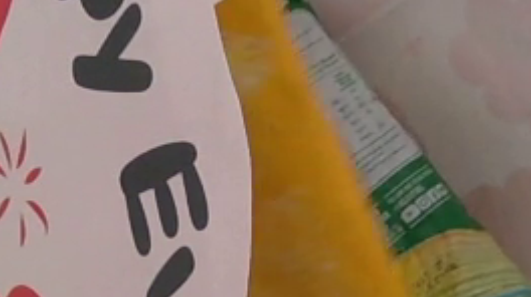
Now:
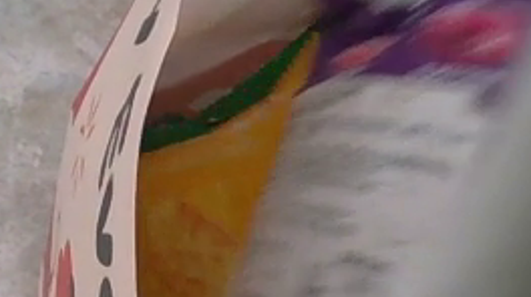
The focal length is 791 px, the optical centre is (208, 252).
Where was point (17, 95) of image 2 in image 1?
out of view
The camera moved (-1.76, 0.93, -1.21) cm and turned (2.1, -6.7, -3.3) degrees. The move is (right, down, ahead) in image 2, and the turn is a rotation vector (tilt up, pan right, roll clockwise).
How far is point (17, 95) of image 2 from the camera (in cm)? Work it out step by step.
In image 1: out of view, so can't triangulate
Depth: about 36.0 cm
